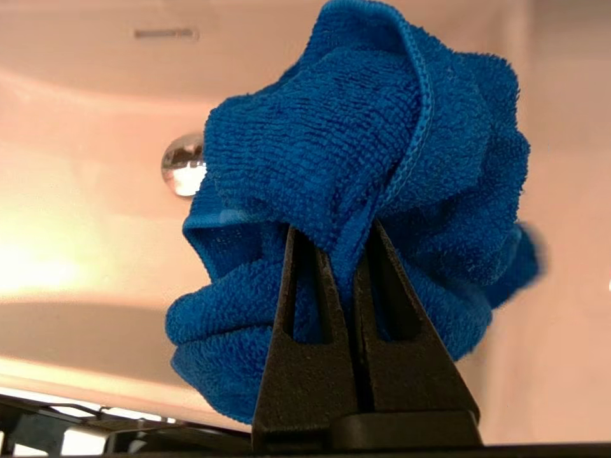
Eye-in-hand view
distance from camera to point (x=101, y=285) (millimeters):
456
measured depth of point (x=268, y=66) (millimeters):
376
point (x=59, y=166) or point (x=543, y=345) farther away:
point (x=59, y=166)
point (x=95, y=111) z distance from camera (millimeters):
476
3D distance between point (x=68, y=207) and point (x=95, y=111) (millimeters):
116
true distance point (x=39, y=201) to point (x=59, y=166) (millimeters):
47
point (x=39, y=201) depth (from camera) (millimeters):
477
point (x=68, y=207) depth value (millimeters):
477
